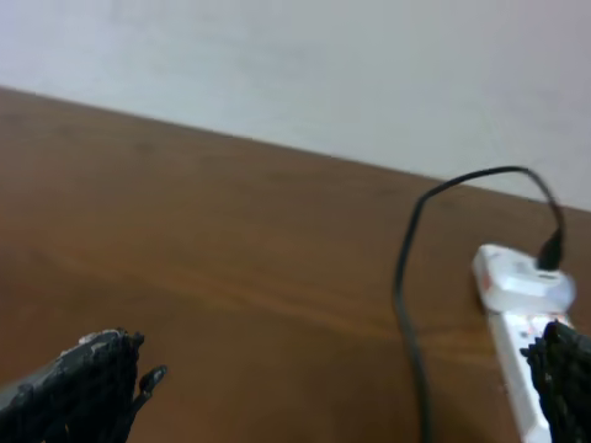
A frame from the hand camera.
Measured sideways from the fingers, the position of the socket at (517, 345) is 15 cm right.
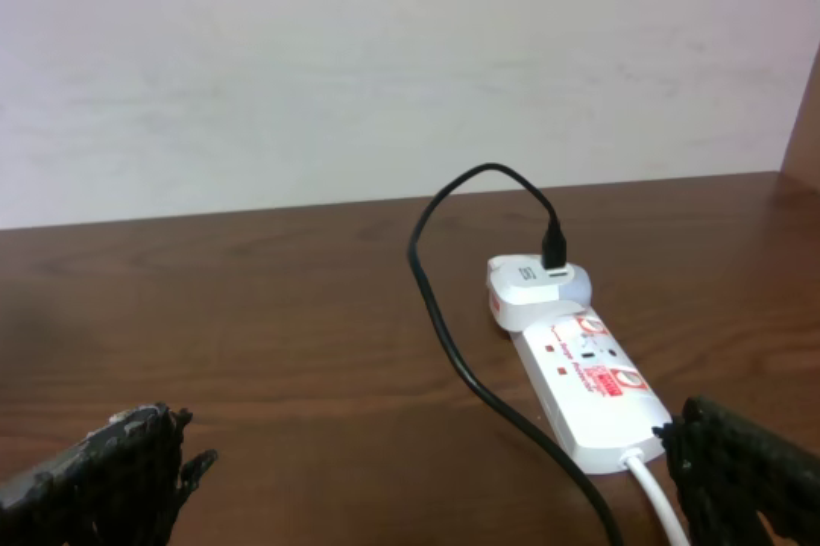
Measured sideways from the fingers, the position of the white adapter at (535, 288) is 8 cm right.
